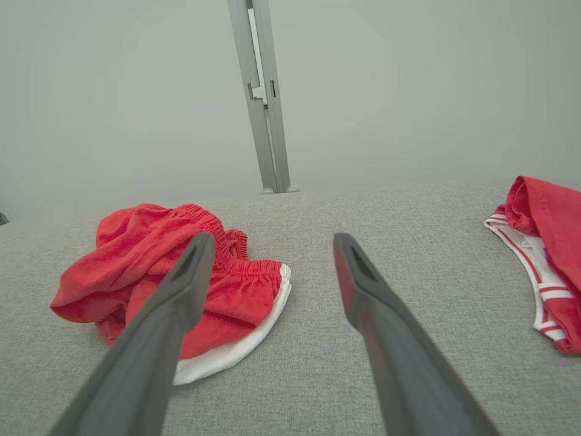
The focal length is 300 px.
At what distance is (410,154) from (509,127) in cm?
20.1

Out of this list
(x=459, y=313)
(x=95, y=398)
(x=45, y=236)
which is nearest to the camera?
(x=95, y=398)

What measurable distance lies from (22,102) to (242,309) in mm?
939

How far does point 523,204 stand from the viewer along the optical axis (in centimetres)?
31.2

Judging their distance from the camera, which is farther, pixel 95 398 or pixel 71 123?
pixel 71 123

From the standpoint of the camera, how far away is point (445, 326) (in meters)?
0.244

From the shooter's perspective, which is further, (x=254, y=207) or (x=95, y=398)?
(x=254, y=207)

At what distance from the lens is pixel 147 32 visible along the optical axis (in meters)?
0.623

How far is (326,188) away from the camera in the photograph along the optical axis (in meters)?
0.783

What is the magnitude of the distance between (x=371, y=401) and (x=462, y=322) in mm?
100

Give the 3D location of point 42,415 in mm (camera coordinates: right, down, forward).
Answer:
(-192, 154, 207)

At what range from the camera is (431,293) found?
10.66 inches

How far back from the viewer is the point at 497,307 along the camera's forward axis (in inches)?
10.02

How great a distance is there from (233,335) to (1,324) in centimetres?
27.3

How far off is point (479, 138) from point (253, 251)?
606 mm

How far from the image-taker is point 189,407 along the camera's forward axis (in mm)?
207

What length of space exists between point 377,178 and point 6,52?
39.01 inches

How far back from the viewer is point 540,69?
602 millimetres

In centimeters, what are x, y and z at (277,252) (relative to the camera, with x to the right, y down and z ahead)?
(-1.6, 3.8, 33.8)

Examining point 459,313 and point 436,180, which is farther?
point 436,180

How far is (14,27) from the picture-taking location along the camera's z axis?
2.072 feet

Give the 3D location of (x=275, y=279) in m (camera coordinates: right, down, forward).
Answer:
(-0.013, 0.053, 0.259)

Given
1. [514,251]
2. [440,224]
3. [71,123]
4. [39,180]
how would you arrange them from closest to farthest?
[514,251]
[440,224]
[71,123]
[39,180]
